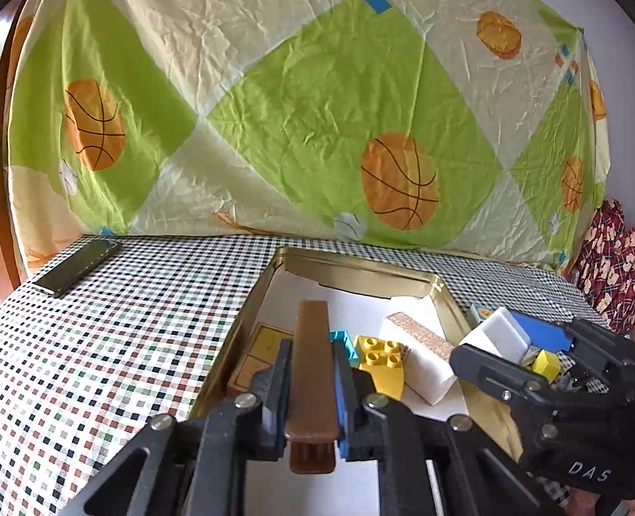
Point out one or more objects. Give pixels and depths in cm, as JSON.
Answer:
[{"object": "white block", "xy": [418, 362], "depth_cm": 19.5}, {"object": "checkered cloth", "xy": [95, 354], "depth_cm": 17.5}, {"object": "dark phone", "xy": [79, 265], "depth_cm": 28.4}, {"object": "gold metal tin", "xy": [360, 268], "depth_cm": 31.7}, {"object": "long brown plastic bar", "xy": [313, 367], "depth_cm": 9.8}, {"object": "basketball-print sheet", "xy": [319, 106], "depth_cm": 35.1}]

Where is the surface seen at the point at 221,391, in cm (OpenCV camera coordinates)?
(-6.3, 8.7, 15.6)

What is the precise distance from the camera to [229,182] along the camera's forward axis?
400 mm

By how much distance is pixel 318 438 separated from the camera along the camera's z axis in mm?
69

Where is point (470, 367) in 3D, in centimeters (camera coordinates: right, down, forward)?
(7.6, 5.2, 11.1)

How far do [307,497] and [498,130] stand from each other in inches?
23.44

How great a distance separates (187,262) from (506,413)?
39.5cm

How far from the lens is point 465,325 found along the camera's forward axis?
0.219 m

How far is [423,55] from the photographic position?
0.330 metres

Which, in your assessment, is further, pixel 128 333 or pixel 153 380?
pixel 128 333

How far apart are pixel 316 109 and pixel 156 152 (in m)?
0.248

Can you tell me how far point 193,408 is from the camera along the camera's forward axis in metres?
0.116

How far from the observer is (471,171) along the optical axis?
16.91 inches

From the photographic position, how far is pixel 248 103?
0.334 metres

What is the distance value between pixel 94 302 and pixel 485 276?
62.6cm

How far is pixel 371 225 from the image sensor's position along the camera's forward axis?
45.8 centimetres

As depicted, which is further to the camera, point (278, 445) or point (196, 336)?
point (196, 336)

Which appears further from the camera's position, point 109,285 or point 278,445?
point 109,285
